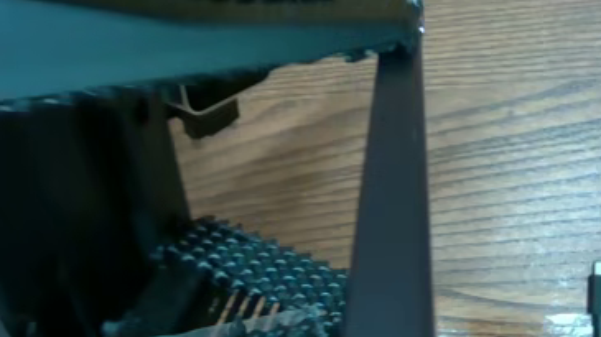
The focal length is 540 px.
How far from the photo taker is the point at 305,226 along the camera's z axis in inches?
12.97

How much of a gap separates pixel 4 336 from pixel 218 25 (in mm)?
91

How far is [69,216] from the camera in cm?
13.2

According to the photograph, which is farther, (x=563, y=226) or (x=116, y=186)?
(x=563, y=226)

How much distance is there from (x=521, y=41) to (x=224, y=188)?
0.683ft

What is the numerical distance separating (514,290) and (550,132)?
0.300ft

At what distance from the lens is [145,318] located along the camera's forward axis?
0.149 m

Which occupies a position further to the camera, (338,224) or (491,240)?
(338,224)

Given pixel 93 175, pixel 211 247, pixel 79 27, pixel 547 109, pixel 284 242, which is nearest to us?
pixel 79 27

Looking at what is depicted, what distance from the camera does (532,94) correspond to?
0.296 m

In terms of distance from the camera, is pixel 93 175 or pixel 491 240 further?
pixel 491 240

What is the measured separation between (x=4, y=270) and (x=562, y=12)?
12.12 inches

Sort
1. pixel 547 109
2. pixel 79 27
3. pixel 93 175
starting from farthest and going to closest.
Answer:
1. pixel 547 109
2. pixel 93 175
3. pixel 79 27

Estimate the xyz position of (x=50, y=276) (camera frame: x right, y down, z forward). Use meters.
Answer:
(-0.054, 0.024, 0.127)

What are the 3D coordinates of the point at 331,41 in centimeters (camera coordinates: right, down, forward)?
(0.5, -2.1, 8.7)

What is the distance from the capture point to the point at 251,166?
355 mm

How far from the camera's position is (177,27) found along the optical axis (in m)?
0.083

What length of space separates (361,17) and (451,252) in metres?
0.227

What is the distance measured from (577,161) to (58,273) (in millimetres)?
255

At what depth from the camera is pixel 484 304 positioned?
276 mm

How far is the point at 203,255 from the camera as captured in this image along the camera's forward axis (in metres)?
0.163

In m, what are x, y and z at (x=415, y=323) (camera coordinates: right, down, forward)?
(0.013, 0.018, 0.060)

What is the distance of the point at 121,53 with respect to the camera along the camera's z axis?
0.084 meters
